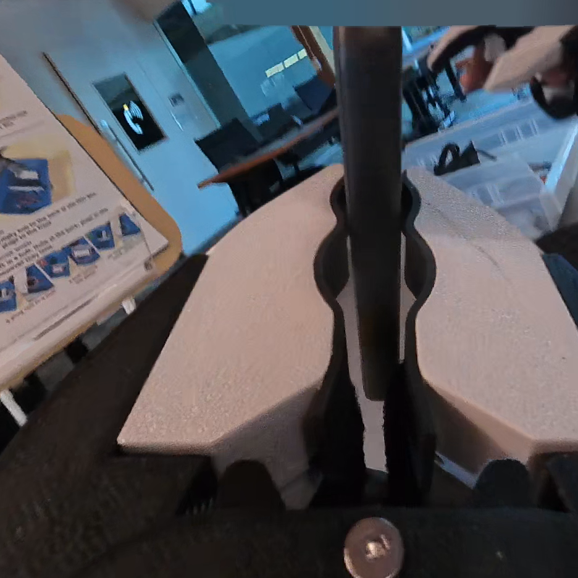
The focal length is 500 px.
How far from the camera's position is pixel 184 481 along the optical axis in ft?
0.220

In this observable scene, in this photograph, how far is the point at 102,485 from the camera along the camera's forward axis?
0.225ft

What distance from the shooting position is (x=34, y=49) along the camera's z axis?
491.3 centimetres

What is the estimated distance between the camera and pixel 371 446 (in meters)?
0.388

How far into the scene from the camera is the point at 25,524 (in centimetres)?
6.7

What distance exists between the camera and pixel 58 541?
65 millimetres

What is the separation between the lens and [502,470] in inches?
2.36

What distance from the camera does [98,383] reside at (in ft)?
0.264

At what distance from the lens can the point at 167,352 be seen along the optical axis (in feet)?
0.271
